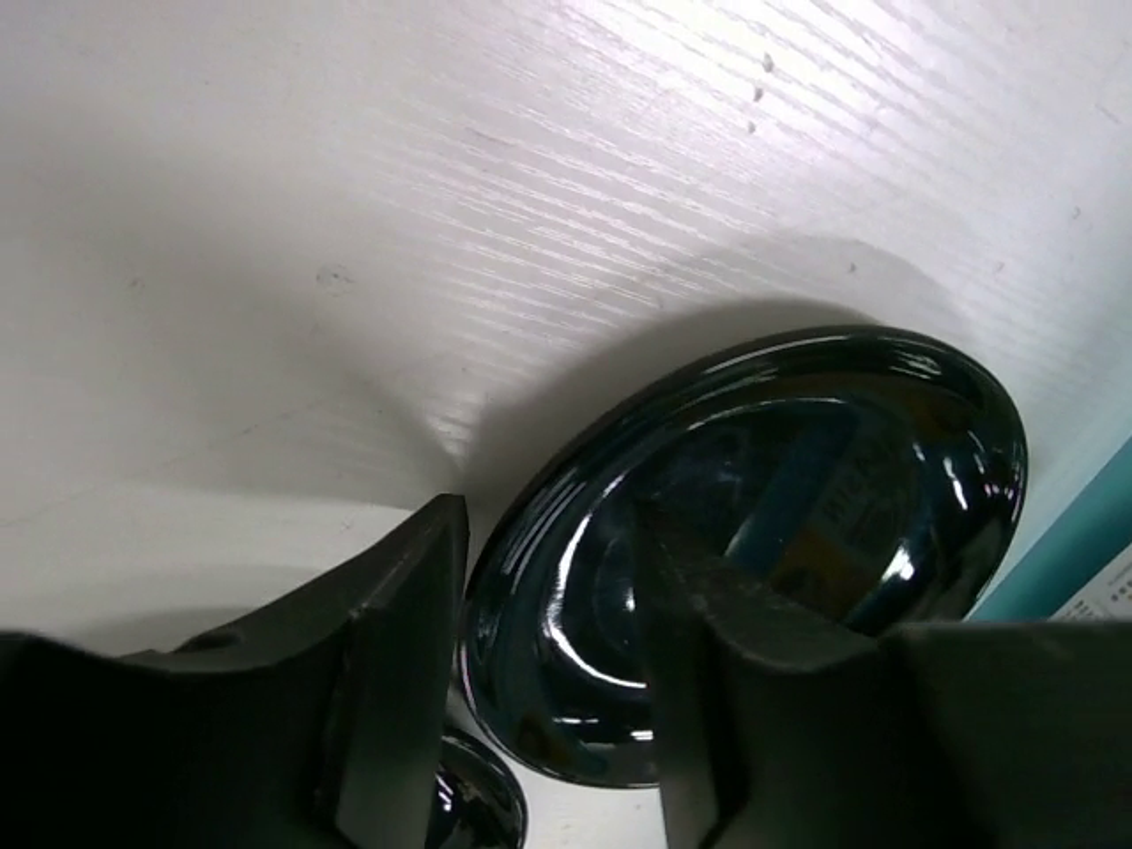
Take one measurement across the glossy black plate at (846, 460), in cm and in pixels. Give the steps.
Real size ≈ 14.7 cm
Edge pixels: (465, 686), (1005, 391)
Size in the image = sqrt((1005 - 465)^2 + (686 - 391)^2) = 615 px
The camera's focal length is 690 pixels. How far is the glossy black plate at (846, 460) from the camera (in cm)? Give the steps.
Distance = focal length * real size / size in the image = 690 * 14.7 / 615 = 16.5 cm
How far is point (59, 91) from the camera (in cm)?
9.3
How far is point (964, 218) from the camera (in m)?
0.145
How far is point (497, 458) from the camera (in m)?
0.147
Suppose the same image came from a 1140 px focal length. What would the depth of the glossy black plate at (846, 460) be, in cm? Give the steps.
Distance = focal length * real size / size in the image = 1140 * 14.7 / 615 = 27.2 cm
